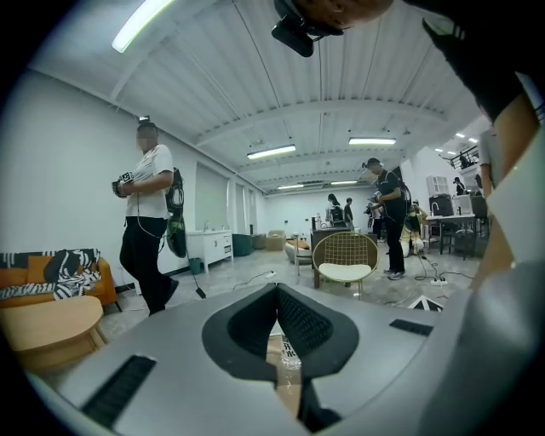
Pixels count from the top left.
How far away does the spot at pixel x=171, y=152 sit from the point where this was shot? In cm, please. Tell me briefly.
The distance from the camera to the spot at pixel x=171, y=152 is 204.7 centimeters.

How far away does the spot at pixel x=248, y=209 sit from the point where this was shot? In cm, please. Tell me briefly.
The distance from the camera to the spot at pixel x=248, y=209 is 516.9 centimeters.

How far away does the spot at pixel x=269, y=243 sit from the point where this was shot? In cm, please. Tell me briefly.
The distance from the camera to the spot at pixel x=269, y=243 is 451.3 centimeters.

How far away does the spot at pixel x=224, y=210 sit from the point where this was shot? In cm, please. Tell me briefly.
The distance from the camera to the spot at pixel x=224, y=210 is 385.9 centimeters.

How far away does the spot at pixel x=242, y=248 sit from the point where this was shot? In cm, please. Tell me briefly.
The distance from the camera to the spot at pixel x=242, y=248 is 362.4 centimeters.

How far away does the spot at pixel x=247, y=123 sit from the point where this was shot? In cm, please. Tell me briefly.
The distance from the camera to the spot at pixel x=247, y=123 is 206.8 centimeters.

